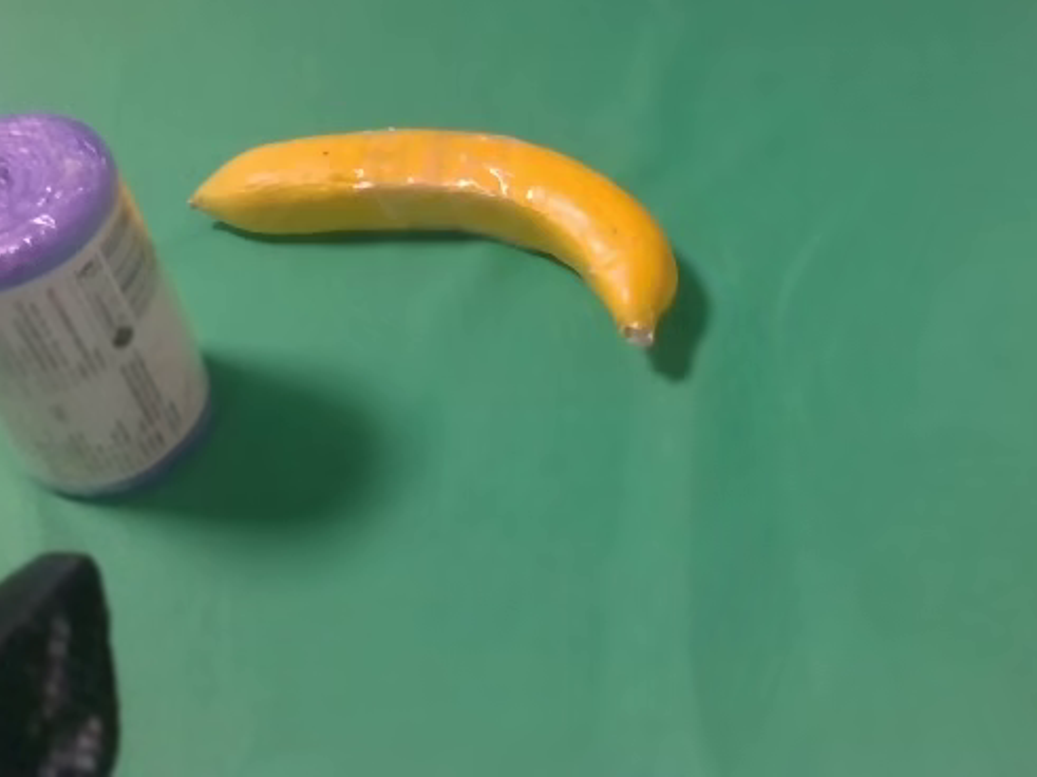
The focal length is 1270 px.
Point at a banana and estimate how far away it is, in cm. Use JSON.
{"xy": [455, 197], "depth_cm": 45.5}
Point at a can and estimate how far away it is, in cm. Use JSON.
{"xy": [45, 302], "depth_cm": 33.9}
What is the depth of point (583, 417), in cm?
42.2
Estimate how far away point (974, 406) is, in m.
0.422
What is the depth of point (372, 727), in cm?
35.6
